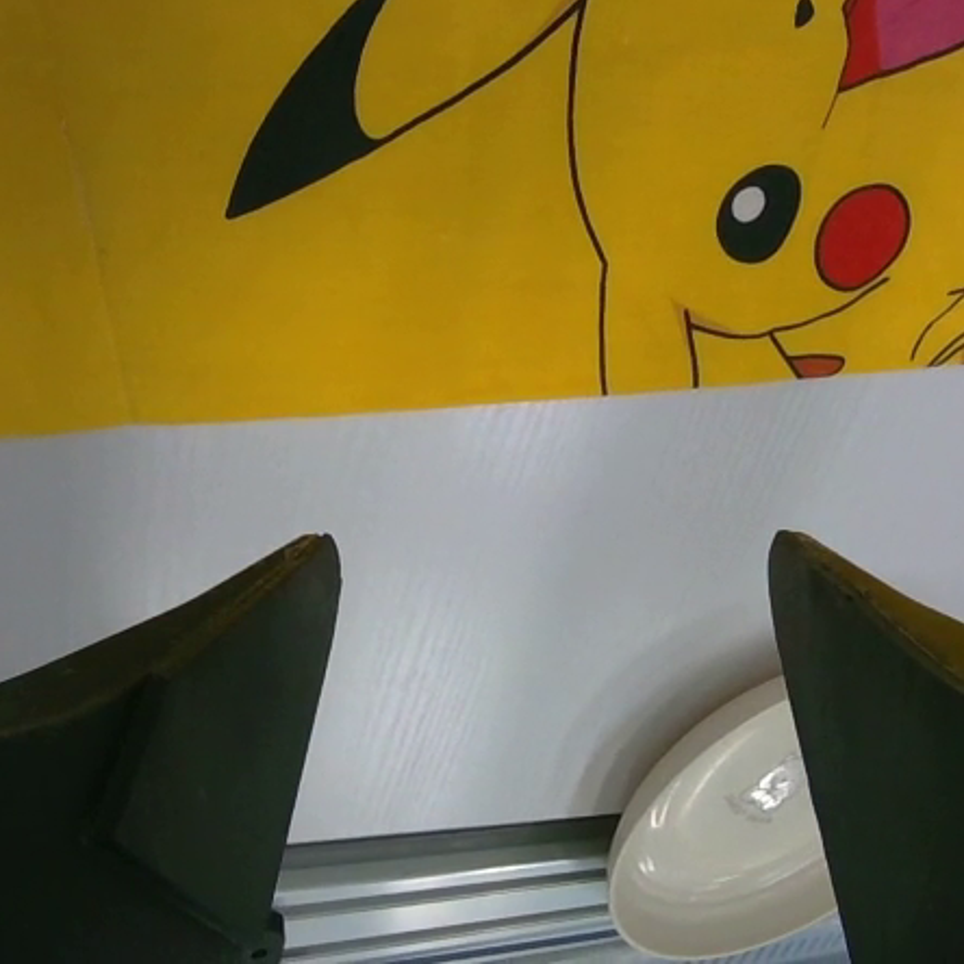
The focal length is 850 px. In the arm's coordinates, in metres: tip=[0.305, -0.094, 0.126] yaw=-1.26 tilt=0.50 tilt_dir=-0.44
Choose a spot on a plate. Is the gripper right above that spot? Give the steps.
Plate: pixel (719, 871)
Going straight down, the gripper lands at: (418, 333)
Error right in the image ~ 0.136 m
Error up in the image ~ -0.332 m
Image right, in the arm's axes = (cos(yaw), sin(yaw)) = (cos(-1.26), sin(-1.26)) = (0.306, -0.952)
Image up, in the arm's axes = (-sin(yaw), cos(yaw)) = (0.952, 0.306)
Move = error right * image right + error up * image up = 0.136 * (0.306, -0.952) + (-0.332) * (0.952, 0.306) = (-0.274, -0.231) m
New position = tip + move = (0.305, -0.094) + (-0.274, -0.231) = (0.031, -0.325) m
Distance to move = sqrt((-0.274)**2 + (-0.231)**2) = 0.358 m
Lined up (within 0.02 m)? 0.358 >= 0.02, so no
